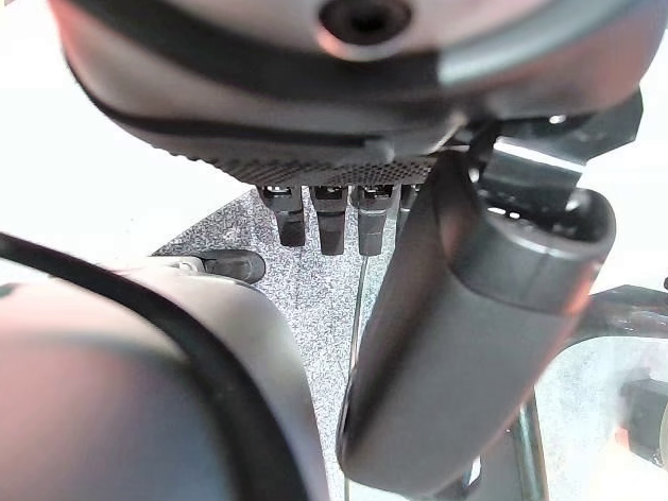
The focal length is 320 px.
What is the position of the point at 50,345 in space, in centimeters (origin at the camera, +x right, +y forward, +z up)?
(-7.6, 8.7, -2.6)

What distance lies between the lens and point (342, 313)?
0.689 meters

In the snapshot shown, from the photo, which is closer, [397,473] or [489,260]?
[489,260]

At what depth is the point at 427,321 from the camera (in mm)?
67

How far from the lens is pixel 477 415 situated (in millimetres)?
70

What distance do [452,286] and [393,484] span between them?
0.218 ft

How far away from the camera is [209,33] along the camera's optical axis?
0.050 metres

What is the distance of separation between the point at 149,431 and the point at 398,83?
0.258 ft

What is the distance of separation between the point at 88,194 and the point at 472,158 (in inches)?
25.76

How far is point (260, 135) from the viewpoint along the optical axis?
0.062 meters

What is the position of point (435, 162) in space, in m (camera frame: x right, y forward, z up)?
(0.023, 0.072, 0.020)

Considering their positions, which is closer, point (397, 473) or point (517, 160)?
point (517, 160)

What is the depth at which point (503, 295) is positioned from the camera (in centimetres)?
6.0

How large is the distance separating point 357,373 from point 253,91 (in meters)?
0.072

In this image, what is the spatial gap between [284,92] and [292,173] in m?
0.025

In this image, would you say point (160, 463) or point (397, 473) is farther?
point (397, 473)

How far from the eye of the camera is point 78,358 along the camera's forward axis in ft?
0.280

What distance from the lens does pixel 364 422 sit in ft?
0.273

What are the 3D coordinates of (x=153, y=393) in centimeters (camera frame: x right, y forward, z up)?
(-4.4, 7.8, -3.5)

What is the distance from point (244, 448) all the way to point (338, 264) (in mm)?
600

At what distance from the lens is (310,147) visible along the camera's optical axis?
64 mm
